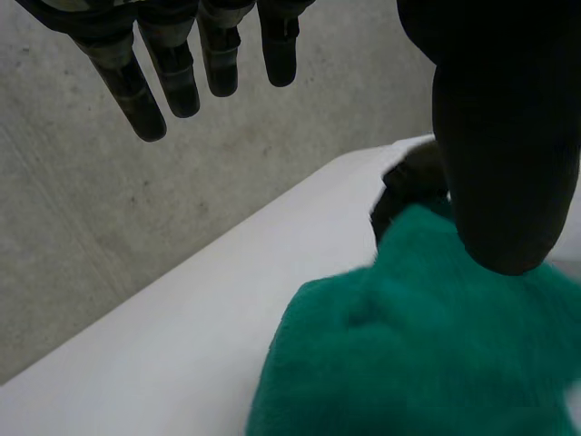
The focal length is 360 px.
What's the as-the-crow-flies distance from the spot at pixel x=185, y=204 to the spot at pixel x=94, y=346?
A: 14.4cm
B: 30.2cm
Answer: B
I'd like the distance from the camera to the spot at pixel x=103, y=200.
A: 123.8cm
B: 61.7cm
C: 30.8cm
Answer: B
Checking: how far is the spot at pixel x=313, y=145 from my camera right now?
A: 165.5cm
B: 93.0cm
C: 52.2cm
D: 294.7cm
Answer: B
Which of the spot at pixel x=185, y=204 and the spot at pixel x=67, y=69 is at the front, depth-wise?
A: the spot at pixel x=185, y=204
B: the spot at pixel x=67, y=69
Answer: B
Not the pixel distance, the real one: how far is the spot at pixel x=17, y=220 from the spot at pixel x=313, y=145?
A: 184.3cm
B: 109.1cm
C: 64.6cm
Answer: C
